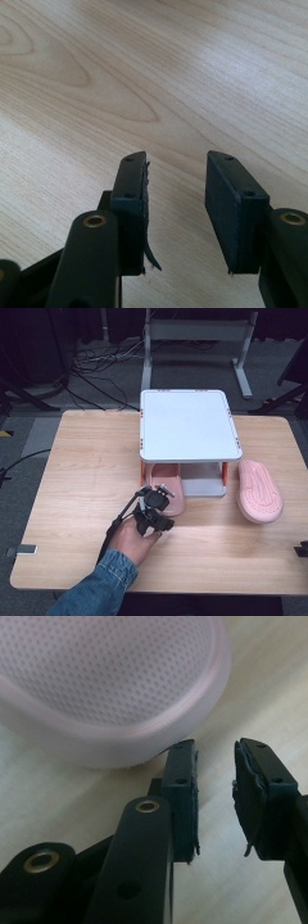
### What distance separates the slipper at <87, 679> from the camera? Answer in cm.
10.1

### Pixel <248, 757> — depth? Answer in cm.
9.1

### what's the real distance pixel <122, 687> to the slipper at <87, 679>
Answer in cm.
1.2

### For pixel <303, 725> and pixel <122, 687>, whose distance to the camera is larger?
pixel <303, 725>

### I need to know if pixel <140, 673> is closer than 4 centimetres to the camera. (yes/no)
no

### Estimate the camera's range to pixel <284, 910>. Answer in cm.
12.3

